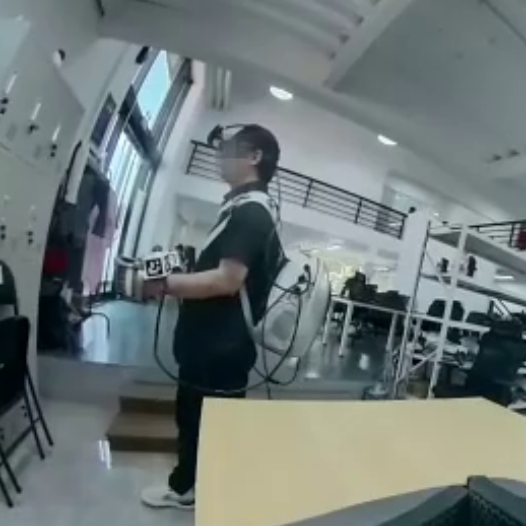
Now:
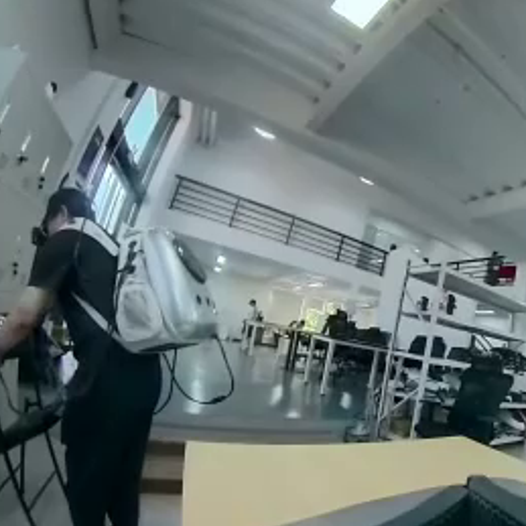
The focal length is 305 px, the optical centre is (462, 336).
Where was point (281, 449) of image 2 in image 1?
[299, 406]
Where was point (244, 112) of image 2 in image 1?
[259, 72]
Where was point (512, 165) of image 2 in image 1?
out of view
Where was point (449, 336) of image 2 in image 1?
[468, 299]
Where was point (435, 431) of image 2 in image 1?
[453, 393]
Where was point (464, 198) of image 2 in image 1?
[486, 157]
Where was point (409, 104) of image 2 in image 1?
[430, 59]
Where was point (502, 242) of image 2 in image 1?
[525, 205]
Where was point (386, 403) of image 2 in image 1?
[404, 364]
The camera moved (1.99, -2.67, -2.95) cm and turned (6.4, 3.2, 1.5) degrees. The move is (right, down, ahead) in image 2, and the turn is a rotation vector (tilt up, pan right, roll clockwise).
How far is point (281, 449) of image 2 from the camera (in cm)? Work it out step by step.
Match in image 1: (299, 406)
Lens distortion: too large to triangulate
Depth ≈ 75.4 cm
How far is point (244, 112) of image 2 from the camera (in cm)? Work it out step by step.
Match in image 1: (259, 72)
Lens distortion: too large to triangulate
Depth ≈ 171.6 cm
